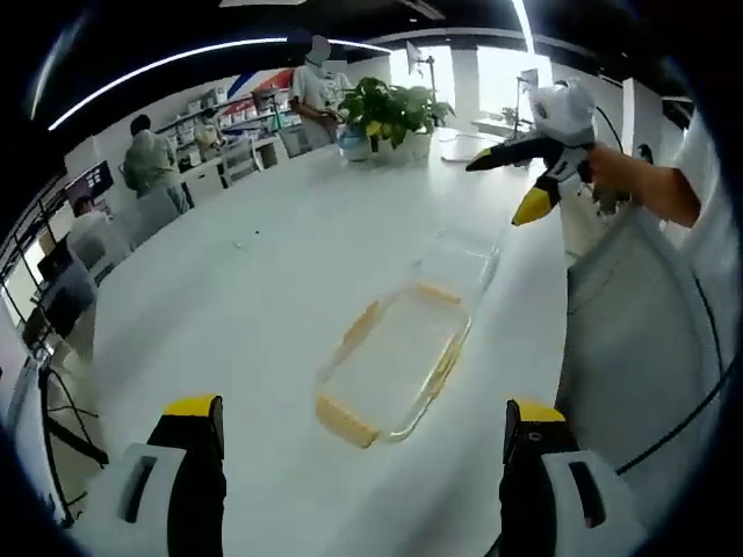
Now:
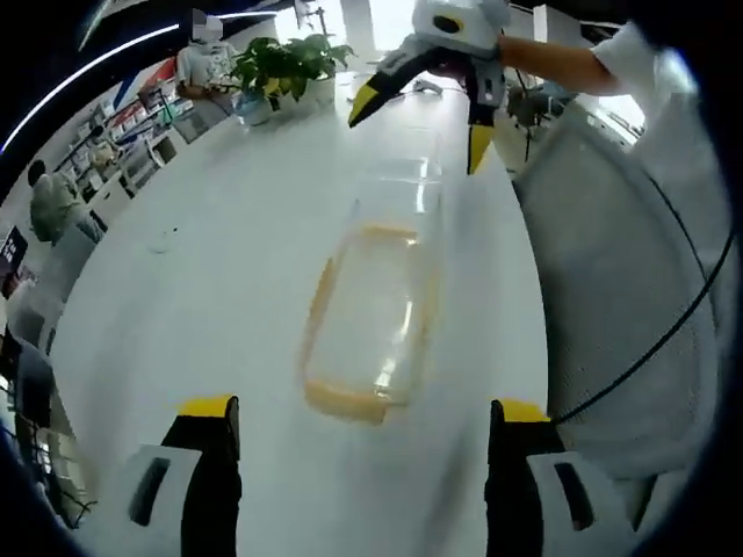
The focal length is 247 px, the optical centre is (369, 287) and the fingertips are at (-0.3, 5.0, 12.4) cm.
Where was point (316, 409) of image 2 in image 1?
[322, 425]
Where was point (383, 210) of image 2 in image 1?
[440, 274]
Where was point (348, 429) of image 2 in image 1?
[345, 450]
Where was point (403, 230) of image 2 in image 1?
[449, 294]
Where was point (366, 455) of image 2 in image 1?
[355, 477]
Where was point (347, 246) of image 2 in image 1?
[398, 296]
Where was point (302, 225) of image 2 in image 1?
[366, 266]
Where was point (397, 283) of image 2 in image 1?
[429, 337]
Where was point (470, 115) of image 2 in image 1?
[537, 183]
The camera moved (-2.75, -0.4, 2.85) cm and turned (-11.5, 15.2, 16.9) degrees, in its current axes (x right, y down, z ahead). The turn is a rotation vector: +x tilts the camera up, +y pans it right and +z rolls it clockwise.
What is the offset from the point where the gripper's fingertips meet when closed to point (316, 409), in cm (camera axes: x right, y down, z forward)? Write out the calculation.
Same point in image 1: (322, 425)
Lens distortion: too large to triangulate
Depth ≈ 18.6 cm
Right of the camera ≈ -4.5 cm
Down from the camera ≈ 10.3 cm
Offset = (right, down, depth) − fingertips = (-4.5, 10.3, 18.6) − (-0.3, 5.0, 12.4) = (-4.2, 5.3, 6.2) cm
Between the fingers? no
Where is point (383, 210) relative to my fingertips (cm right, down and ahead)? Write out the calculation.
Same point in image 1: (440, 274)
Lens distortion: too large to triangulate
Depth ≈ 31.1 cm
Right of the camera ≈ 1.9 cm
Down from the camera ≈ -10.0 cm
Offset = (right, down, depth) − fingertips = (1.9, -10.0, 31.1) − (-0.3, 5.0, 12.4) = (2.2, -15.0, 18.7) cm
Between the fingers? no
